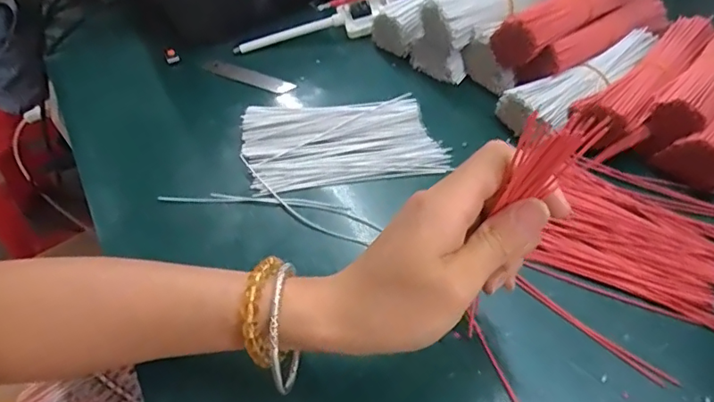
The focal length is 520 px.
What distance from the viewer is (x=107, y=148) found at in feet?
1.554

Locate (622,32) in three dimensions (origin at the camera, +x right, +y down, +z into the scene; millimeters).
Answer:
(221, -140, 435)

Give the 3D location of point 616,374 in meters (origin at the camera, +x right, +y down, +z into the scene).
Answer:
(0.137, 0.092, 0.276)

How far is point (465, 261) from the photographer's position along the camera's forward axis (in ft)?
0.723

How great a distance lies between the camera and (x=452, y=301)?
0.219 m

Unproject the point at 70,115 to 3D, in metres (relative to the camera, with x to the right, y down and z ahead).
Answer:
(-0.290, -0.086, 0.527)

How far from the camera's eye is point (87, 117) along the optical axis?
52.1cm

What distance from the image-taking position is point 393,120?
0.414m

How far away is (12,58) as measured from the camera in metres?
0.948

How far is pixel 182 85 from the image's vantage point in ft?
1.626

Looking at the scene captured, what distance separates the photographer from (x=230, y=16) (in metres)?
0.525

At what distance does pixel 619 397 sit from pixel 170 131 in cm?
39.5

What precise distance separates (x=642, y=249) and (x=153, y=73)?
454 millimetres

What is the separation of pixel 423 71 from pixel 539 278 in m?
0.224

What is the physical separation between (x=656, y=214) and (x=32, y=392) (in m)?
0.656

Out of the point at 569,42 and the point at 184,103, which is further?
the point at 184,103

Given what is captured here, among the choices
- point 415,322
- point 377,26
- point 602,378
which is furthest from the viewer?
point 377,26

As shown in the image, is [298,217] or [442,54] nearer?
[298,217]

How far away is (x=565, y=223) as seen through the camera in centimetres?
33.6

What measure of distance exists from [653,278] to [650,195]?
2.95 inches

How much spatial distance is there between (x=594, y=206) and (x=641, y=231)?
0.031 metres

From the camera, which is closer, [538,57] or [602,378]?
[602,378]

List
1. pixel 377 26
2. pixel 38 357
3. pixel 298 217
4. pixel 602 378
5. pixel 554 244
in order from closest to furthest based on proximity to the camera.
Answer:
pixel 38 357
pixel 602 378
pixel 554 244
pixel 298 217
pixel 377 26
